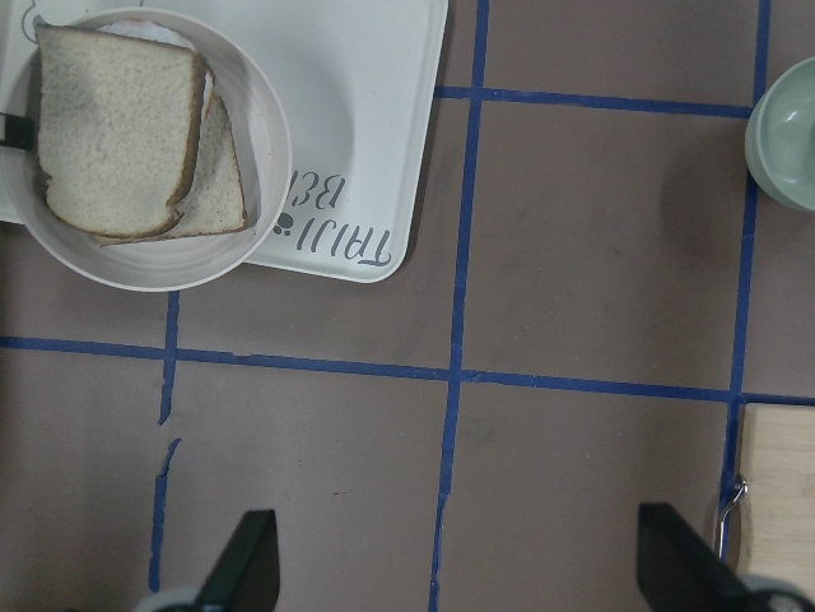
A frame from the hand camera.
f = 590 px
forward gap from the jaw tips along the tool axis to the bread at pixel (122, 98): 26 centimetres.
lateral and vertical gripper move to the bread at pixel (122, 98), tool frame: Left: 21 centimetres, then up: 18 centimetres.
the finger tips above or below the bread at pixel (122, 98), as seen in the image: Below.
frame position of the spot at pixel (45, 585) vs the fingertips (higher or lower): Lower.
